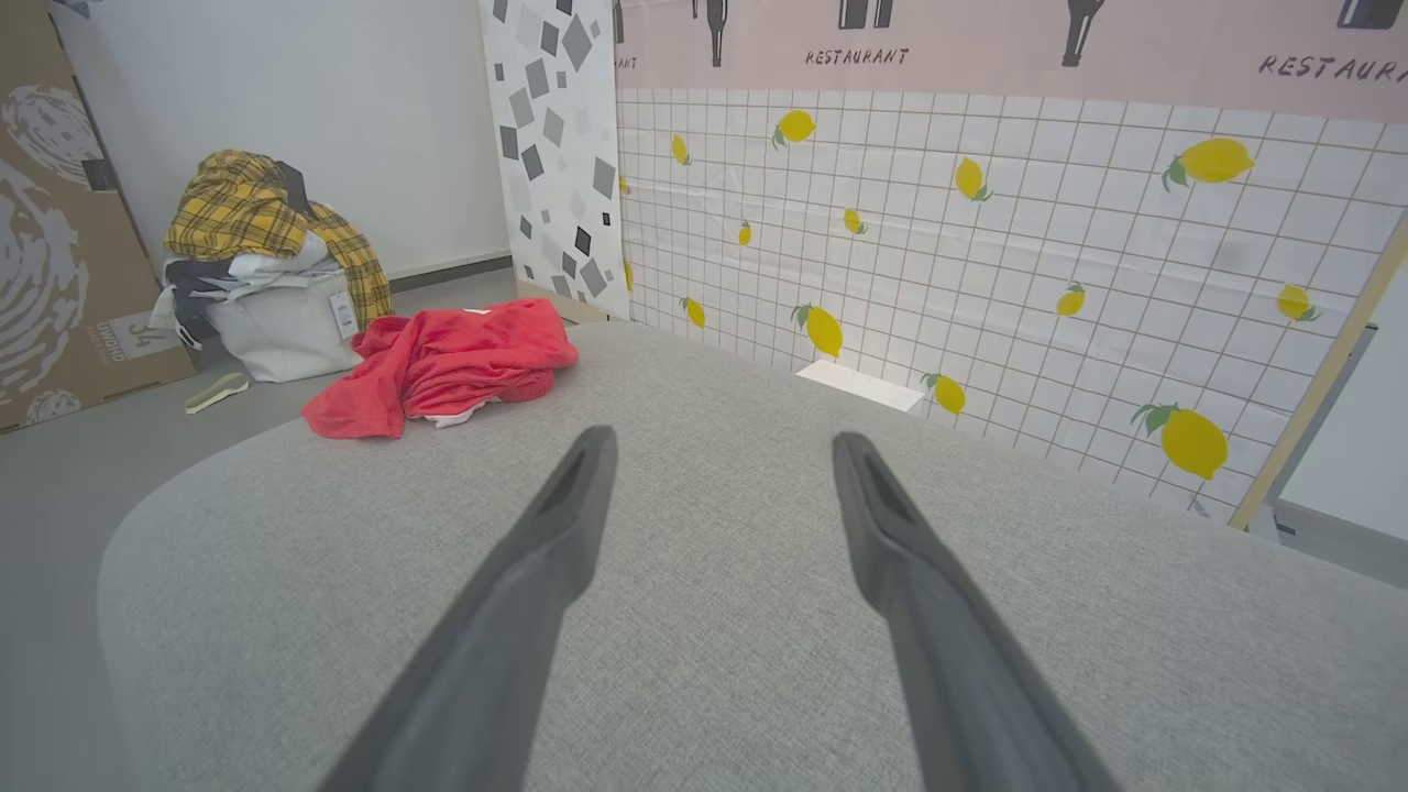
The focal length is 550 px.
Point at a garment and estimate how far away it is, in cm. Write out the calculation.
Pixel: (452, 359)
Edges: (420, 313), (449, 415)
Size in the image = sqrt((449 - 420)^2 + (415 - 313)^2) = 106 px
Actual size: about 9.0 cm
Distance = focal length * actual size / size in the image = 550 * 9.0 / 106 = 46.7 cm
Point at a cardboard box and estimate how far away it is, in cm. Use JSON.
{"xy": [90, 309], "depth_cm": 118.2}
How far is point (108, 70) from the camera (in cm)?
119.6
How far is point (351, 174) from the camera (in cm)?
166.0
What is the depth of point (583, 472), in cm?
10.0
